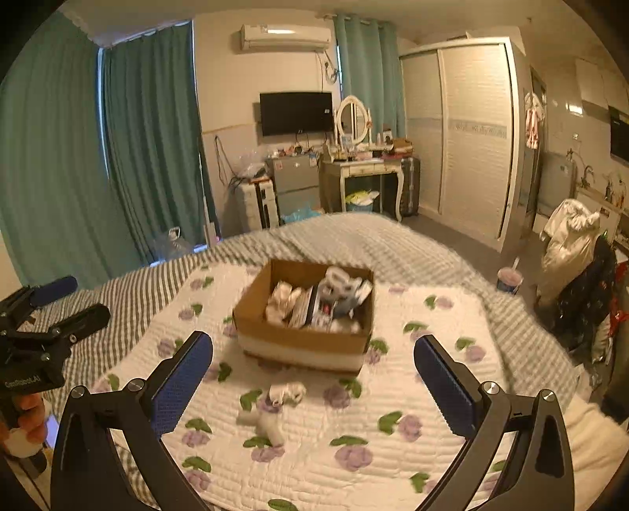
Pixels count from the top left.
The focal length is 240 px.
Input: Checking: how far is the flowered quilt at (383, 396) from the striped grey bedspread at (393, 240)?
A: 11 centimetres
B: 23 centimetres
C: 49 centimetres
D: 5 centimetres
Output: C: 49 centimetres
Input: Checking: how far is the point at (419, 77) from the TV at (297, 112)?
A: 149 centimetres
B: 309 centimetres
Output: A: 149 centimetres
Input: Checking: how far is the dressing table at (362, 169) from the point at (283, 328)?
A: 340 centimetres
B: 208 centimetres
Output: B: 208 centimetres
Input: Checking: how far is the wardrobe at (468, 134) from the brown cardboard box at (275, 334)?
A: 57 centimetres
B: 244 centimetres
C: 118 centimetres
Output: B: 244 centimetres
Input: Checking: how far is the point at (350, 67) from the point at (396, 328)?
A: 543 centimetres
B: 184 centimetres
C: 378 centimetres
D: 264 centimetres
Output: D: 264 centimetres
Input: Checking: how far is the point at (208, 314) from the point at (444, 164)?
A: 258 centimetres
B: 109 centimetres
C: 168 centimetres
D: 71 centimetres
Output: A: 258 centimetres
